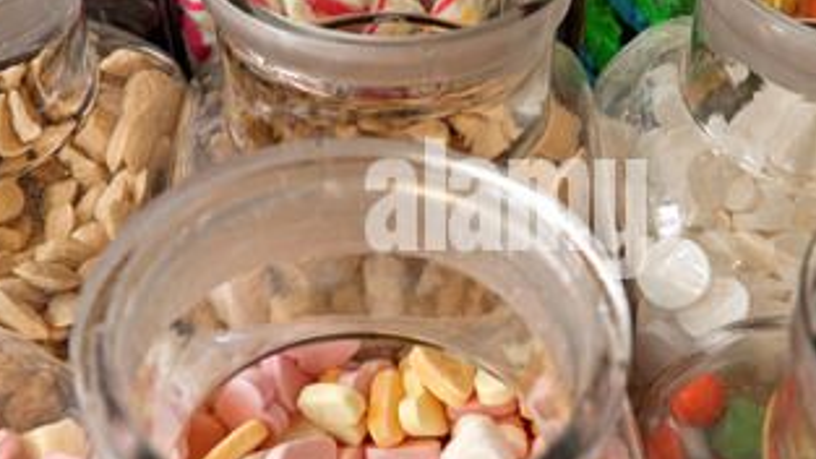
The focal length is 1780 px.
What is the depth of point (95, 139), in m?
0.461
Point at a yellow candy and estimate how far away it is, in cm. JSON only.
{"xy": [384, 408], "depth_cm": 40.7}
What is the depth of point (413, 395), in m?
0.409
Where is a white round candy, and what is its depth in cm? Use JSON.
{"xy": [673, 272], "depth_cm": 44.1}
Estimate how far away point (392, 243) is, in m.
0.393
